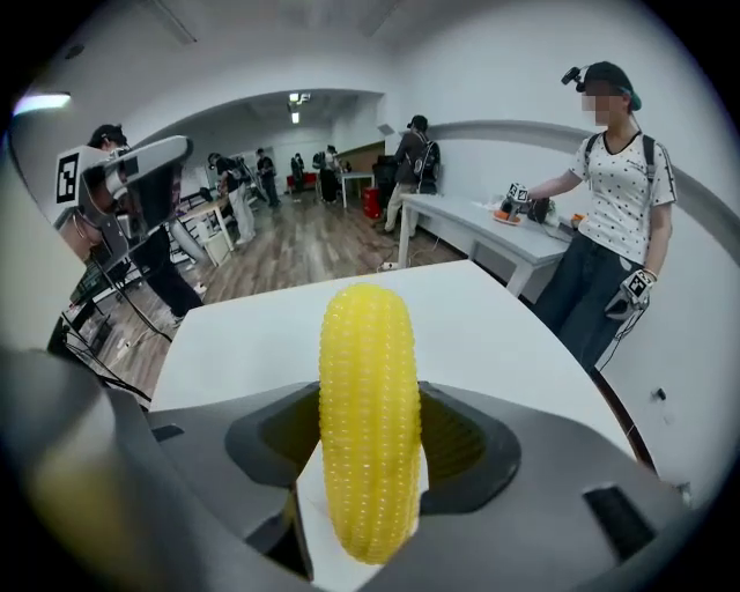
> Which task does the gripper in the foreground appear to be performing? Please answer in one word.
Grasping
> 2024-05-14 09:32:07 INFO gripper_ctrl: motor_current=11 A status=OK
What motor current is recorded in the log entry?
11 A
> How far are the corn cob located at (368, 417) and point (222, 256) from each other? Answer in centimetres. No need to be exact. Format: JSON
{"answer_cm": 292}
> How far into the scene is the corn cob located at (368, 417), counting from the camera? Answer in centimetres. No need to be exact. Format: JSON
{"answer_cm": 8}
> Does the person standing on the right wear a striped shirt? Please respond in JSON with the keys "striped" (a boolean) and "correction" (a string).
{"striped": false, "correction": "The shirt is white with dark dots rather than stripes."}
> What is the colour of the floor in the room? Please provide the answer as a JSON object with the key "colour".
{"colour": "brown"}
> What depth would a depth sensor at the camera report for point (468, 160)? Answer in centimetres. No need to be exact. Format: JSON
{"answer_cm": 147}
